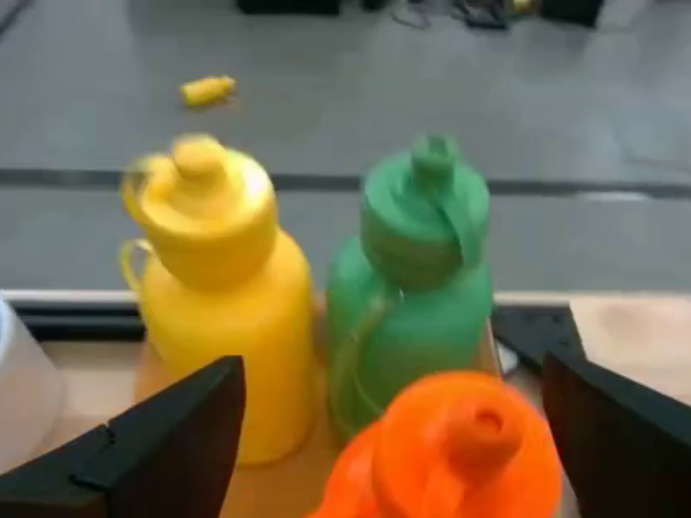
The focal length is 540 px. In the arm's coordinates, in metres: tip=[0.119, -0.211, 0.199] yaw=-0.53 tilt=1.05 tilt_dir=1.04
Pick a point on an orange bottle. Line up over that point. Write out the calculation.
Orange bottle: pixel (449, 477)
Spot straight below the gripper: (400, 439)
Offset right in the picture ≈ 0.011 m
Offset up in the picture ≈ -0.010 m
Picture right, in the arm's axes = (cos(yaw), sin(yaw)) = (cos(-0.53), sin(-0.53)) = (0.863, -0.506)
Picture up, in the arm's axes = (-sin(yaw), cos(yaw)) = (0.506, 0.863)
Move = offset right * picture right + offset up * picture up = 0.011 * (0.863, -0.506) + (-0.010) * (0.506, 0.863) = (0.004, -0.014) m
Goal = tip + move = (0.119, -0.211) + (0.004, -0.014) = (0.123, -0.225) m
Length of the move = sqrt(0.004^2 + (-0.014)^2) = 0.015 m
Lined up before moving (within 0.02 m)? 0.015 < 0.02, so yes
